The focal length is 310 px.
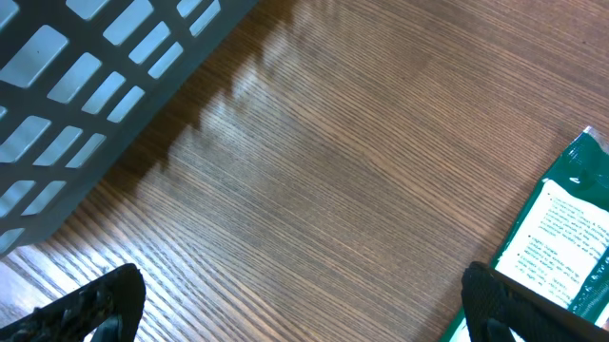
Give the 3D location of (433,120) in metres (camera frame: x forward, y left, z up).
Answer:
(0.231, -0.096, 0.039)

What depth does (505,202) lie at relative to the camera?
22.1cm

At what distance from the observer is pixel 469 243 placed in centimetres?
21.8

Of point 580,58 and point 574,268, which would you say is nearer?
point 574,268

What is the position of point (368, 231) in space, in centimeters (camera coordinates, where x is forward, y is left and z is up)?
(22.2, -4.6, -4.3)

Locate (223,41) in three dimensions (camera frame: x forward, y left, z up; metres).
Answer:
(0.246, 0.066, 0.104)

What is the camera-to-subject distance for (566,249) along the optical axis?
0.203m

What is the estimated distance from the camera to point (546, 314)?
0.066m

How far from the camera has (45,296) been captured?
225mm

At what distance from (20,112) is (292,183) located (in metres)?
0.155

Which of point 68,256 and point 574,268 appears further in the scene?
point 68,256

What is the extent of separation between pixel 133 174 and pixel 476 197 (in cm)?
25.5

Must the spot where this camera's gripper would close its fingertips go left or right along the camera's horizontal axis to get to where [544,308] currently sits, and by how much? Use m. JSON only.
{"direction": "right", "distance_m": 0.054}

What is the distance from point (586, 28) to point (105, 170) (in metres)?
0.386

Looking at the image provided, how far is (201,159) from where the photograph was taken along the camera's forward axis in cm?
23.4

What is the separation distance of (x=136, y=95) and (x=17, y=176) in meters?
0.087

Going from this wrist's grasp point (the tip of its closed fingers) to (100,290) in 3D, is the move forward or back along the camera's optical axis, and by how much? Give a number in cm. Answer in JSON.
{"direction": "back", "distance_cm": 2.0}

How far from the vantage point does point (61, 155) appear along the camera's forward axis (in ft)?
0.612

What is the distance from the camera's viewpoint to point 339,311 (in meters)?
0.215

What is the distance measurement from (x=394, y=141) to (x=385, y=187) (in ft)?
0.117

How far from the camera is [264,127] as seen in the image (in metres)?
0.235

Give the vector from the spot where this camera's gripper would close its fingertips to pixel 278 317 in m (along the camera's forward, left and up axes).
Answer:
(0.121, 0.018, -0.069)

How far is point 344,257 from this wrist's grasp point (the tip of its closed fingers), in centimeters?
13.1

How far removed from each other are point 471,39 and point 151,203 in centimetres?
27.7
